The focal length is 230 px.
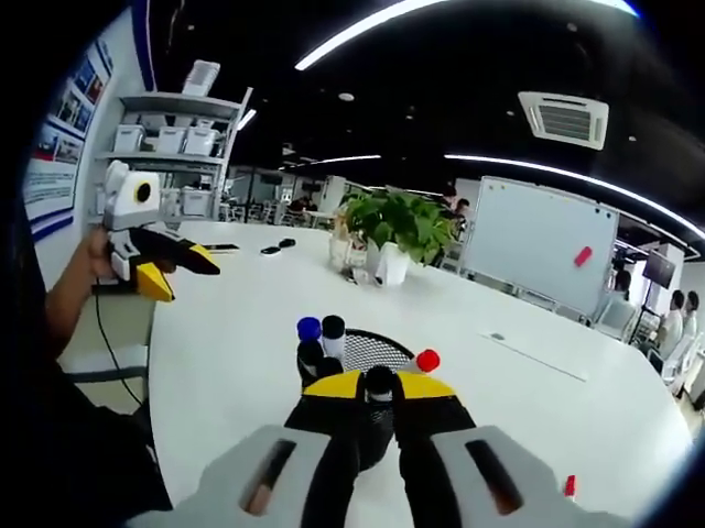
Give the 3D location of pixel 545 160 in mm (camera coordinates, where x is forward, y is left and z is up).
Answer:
(2580, -2791, 1725)

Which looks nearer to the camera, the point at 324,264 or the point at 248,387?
the point at 248,387

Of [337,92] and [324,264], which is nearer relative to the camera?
[324,264]

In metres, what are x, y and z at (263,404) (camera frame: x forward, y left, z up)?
(0.186, 0.106, -0.136)

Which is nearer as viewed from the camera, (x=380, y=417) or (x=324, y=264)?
(x=380, y=417)

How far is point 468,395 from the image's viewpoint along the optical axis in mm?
260

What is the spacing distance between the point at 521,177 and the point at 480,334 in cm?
469.0

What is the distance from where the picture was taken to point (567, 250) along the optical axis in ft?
2.948

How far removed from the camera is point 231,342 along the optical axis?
265mm

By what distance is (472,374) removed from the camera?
311 mm

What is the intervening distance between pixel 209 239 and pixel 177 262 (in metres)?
0.772

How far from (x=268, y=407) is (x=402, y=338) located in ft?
0.882

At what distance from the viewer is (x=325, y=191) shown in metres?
5.383

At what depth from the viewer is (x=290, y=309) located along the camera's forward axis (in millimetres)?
413

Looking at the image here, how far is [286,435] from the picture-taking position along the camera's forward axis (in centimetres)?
5.1

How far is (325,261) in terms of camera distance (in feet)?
2.848

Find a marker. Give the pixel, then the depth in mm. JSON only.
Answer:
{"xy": [379, 384], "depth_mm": 111}

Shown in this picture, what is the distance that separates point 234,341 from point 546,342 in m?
0.693
